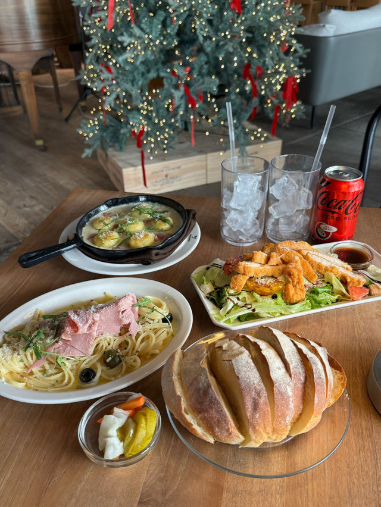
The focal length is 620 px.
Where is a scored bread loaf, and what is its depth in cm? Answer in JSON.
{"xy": [250, 387], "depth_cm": 56.2}
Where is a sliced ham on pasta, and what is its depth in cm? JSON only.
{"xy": [93, 326], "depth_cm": 66.6}
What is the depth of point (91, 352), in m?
0.674
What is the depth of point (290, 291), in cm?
71.3
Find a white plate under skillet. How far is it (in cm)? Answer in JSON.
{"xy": [127, 269], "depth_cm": 79.2}
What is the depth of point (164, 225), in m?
0.843
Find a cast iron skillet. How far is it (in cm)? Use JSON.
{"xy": [102, 252], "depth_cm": 78.3}
